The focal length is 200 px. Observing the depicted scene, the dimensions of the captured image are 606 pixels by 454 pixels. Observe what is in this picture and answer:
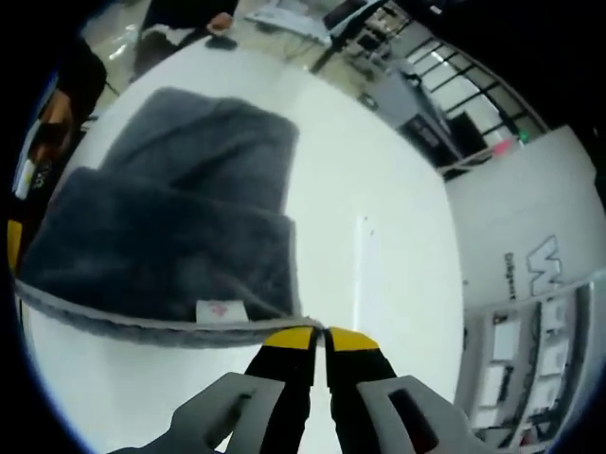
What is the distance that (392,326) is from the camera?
0.363 metres

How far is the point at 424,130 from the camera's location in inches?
70.59

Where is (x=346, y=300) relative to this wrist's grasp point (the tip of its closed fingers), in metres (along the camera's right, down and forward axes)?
(0.042, 0.052, 0.193)

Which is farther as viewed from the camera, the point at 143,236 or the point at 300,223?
the point at 300,223

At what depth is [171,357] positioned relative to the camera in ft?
0.530

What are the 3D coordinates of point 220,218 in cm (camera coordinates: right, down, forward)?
(-11.4, -2.2, 22.8)

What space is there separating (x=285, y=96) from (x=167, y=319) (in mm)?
491

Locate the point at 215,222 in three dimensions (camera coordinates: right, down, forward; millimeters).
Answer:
(-118, -16, 221)

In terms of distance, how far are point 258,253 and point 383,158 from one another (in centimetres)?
46.7

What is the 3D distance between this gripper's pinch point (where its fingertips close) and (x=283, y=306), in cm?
12.6

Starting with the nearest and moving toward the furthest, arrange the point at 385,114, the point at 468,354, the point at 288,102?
the point at 288,102 < the point at 468,354 < the point at 385,114

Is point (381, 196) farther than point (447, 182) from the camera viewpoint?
No

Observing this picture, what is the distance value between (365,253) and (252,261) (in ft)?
0.733

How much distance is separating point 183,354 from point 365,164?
0.518 metres

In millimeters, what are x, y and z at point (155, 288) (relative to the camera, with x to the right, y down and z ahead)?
(-166, 55, 159)

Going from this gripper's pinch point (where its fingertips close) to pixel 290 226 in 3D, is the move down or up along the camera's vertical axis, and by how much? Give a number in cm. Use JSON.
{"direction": "up", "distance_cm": 6.9}

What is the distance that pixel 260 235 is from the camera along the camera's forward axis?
0.257 metres

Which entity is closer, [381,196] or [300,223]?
[300,223]

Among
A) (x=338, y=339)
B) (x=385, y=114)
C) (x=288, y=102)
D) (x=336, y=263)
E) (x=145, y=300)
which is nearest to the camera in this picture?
(x=338, y=339)

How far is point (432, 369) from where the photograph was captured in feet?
1.356

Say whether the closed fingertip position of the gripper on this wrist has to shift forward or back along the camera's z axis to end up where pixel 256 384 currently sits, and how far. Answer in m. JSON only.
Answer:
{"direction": "back", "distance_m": 0.072}

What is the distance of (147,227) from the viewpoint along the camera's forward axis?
0.168m

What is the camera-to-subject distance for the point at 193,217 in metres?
0.206

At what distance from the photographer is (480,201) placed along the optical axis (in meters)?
1.835

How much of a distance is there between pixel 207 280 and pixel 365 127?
1.937 ft

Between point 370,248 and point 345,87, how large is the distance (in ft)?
9.739

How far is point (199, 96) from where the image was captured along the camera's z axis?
0.261 metres
